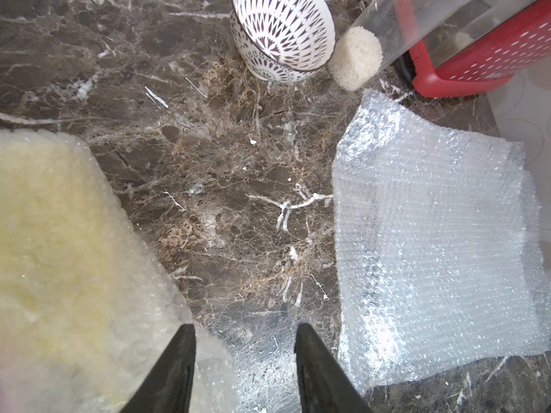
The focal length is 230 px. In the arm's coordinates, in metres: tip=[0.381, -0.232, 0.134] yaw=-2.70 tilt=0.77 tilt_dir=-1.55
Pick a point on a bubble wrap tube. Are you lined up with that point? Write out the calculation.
Bubble wrap tube: pixel (51, 303)
Spot straight below the gripper: (195, 295)
Offset right in the image ~ -0.080 m
Offset up in the image ~ 0.011 m (measured parallel to the ground, though from here the point appears below the landing spot)
Image right, in the arm's axes = (cos(yaw), sin(yaw)) = (cos(-2.70), sin(-2.70)) = (-0.904, -0.427)
Image up, in the arm's axes = (-sin(yaw), cos(yaw)) = (0.427, -0.904)
Move = offset right * image right + offset up * image up = -0.080 * (-0.904, -0.427) + 0.011 * (0.427, -0.904) = (0.077, 0.024) m
Goal = tip + move = (0.381, -0.232) + (0.077, 0.024) = (0.458, -0.208) m
Distance to move = sqrt(0.077**2 + 0.024**2) = 0.081 m
Lined up (within 0.02 m)? 0.081 >= 0.02, so no
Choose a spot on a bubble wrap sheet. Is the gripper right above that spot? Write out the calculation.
Bubble wrap sheet: pixel (448, 298)
Spot straight below the gripper: (195, 295)
Offset right in the image ~ 0.343 m
Offset up in the image ~ -0.023 m
Image right, in the arm's axes = (cos(yaw), sin(yaw)) = (cos(-2.70), sin(-2.70)) = (-0.904, -0.427)
Image up, in the arm's axes = (-sin(yaw), cos(yaw)) = (0.427, -0.904)
Move = offset right * image right + offset up * image up = 0.343 * (-0.904, -0.427) + (-0.023) * (0.427, -0.904) = (-0.320, -0.126) m
Goal = tip + move = (0.381, -0.232) + (-0.320, -0.126) = (0.061, -0.358) m
Distance to move = sqrt((-0.320)**2 + (-0.126)**2) = 0.344 m
Lined up (within 0.02 m)? 0.344 >= 0.02, so no
